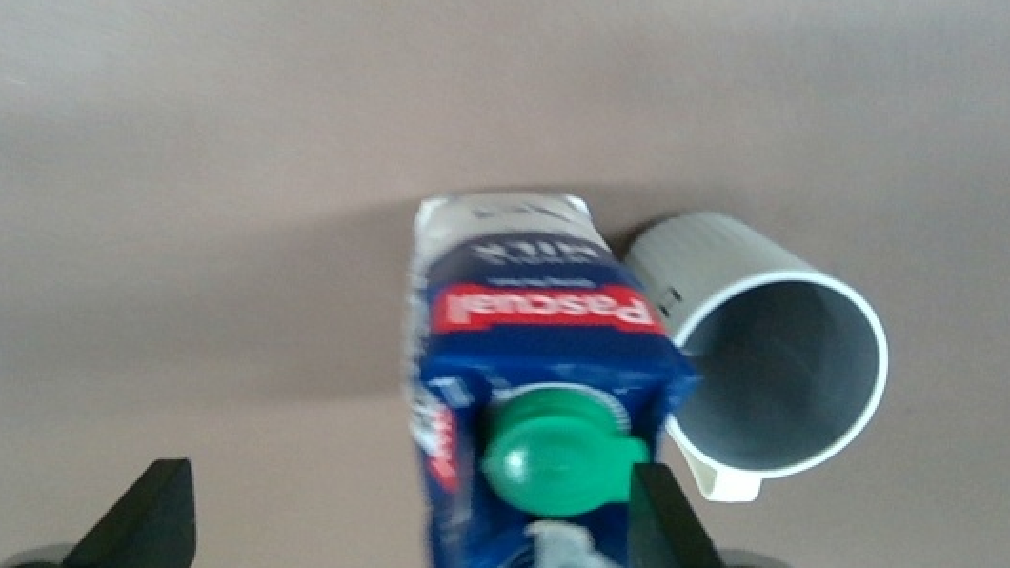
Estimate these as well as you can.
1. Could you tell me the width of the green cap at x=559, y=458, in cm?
3.6 cm
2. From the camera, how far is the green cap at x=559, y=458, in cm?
16.2 cm
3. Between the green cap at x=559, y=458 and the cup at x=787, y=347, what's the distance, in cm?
20.3 cm
